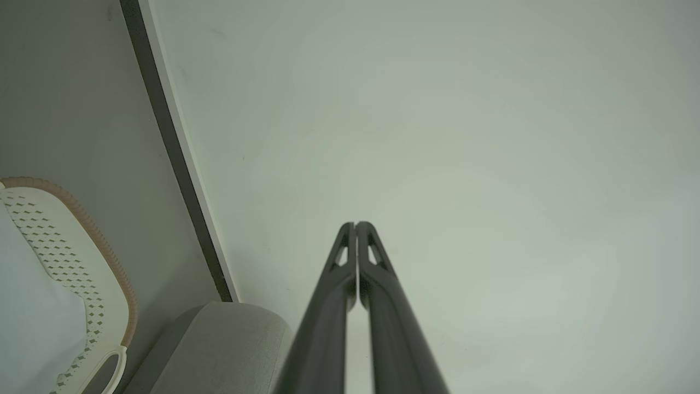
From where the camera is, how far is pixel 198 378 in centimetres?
53.2

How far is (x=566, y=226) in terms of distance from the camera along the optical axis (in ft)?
2.464

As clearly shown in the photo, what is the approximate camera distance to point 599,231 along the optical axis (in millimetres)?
751

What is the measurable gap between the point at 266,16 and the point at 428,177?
1.696 ft

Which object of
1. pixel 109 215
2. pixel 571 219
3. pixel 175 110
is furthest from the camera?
pixel 571 219

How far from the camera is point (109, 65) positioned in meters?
0.514

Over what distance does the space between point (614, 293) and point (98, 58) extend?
1549 millimetres

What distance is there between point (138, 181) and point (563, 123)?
3.280ft

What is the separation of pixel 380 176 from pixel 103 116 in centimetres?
61.0

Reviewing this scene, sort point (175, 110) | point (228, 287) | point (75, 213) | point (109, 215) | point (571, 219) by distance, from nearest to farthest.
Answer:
1. point (75, 213)
2. point (109, 215)
3. point (175, 110)
4. point (571, 219)
5. point (228, 287)

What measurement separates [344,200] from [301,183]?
0.126 m

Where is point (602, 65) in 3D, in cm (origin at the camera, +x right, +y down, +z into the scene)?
(54.1, -30.7, 54.6)

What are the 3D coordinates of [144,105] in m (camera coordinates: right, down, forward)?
(-0.484, -0.240, 0.610)

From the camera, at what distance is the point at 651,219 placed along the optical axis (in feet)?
2.348

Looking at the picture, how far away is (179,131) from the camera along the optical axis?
65.1 cm

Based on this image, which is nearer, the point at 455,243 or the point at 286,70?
the point at 286,70

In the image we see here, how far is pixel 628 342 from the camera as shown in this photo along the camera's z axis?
3.290 ft

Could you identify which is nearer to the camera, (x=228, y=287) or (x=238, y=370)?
(x=238, y=370)

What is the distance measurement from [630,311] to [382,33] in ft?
4.110

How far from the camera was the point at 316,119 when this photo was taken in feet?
2.090

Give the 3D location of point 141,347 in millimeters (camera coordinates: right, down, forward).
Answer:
(-496, 330, 609)

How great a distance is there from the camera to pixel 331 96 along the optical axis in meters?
0.610

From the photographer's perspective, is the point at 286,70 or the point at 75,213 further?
the point at 286,70
